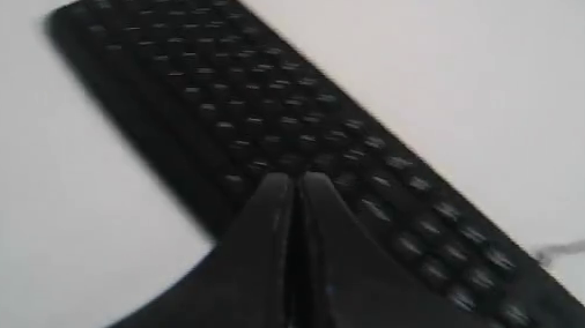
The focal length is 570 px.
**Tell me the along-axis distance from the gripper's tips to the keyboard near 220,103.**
Around 27.2 cm to go.

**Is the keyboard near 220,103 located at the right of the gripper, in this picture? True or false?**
false

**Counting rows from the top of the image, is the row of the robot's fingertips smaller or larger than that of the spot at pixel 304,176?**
The row number is larger for the robot's fingertips.

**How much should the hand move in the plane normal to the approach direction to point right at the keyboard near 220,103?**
The gripper should go 4.6 cm to the left and 7.8 cm down.

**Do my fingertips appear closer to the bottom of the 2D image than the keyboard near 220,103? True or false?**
True.

